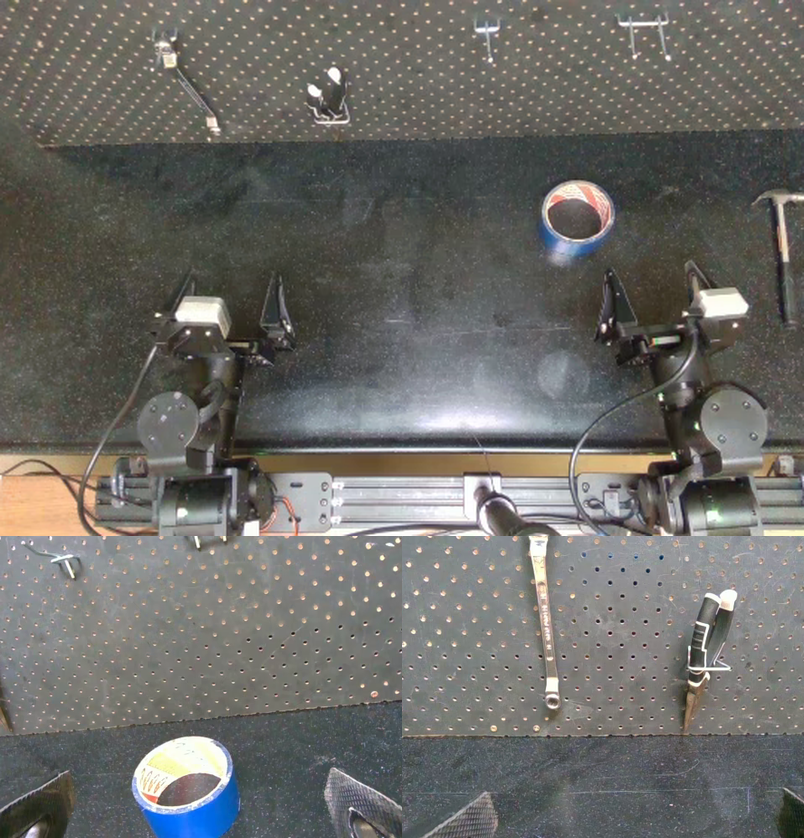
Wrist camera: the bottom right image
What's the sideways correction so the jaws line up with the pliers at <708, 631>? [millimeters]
63 mm right
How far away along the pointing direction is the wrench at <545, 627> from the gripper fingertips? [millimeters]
229 mm
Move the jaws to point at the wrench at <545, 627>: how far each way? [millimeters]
101 mm left and 6 mm up
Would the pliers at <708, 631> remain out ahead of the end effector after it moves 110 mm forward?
yep
